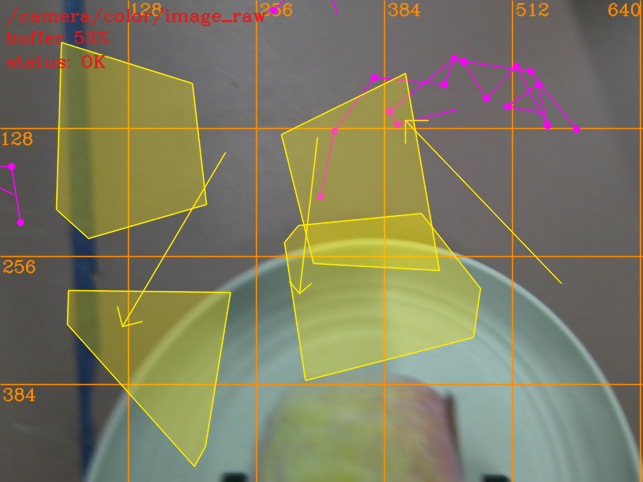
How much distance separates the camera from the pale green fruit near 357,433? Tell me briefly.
It's about 13.0 centimetres away.
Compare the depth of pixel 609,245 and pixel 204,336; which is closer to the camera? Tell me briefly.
Pixel 204,336.
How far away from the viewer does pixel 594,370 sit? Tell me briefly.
20.4 centimetres.
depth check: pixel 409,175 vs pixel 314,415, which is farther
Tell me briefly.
That would be pixel 409,175.
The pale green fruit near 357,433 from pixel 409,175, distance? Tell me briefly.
Somewhere around 15.0 centimetres.
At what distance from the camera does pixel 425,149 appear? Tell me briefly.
Close to 25.2 centimetres.
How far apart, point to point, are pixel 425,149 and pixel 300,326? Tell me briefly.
Around 11.8 centimetres.
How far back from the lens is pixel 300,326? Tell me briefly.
Depth: 20.9 centimetres.
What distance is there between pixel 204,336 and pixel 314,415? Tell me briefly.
That's roughly 6.7 centimetres.
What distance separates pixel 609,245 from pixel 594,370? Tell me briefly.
My estimate is 8.6 centimetres.
